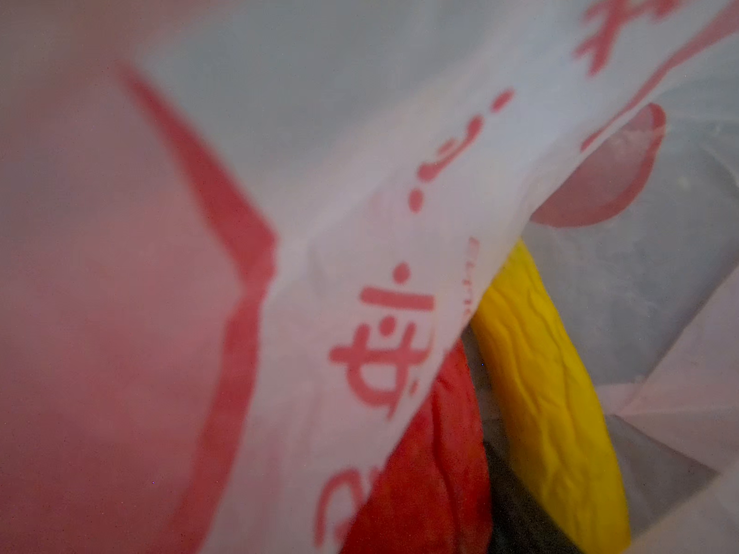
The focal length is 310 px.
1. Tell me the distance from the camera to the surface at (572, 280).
11.8 centimeters
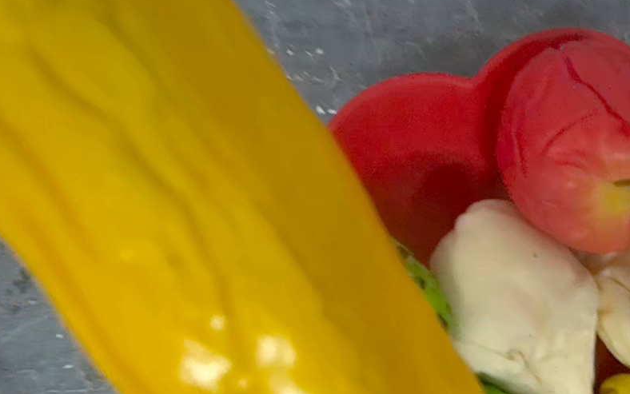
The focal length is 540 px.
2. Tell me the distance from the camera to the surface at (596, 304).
18.9 centimeters
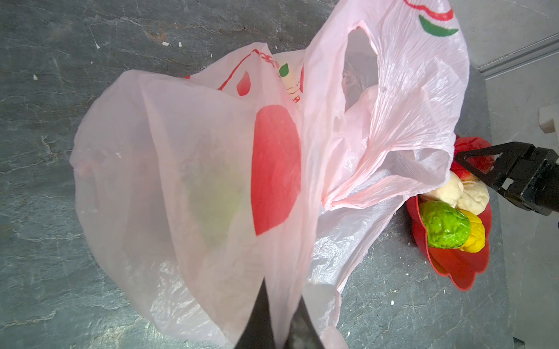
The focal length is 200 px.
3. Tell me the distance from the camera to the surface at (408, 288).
34.1 centimeters
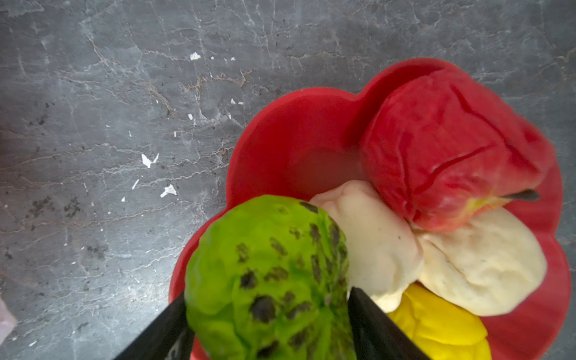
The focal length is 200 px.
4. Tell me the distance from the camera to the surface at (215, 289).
6.2 centimeters
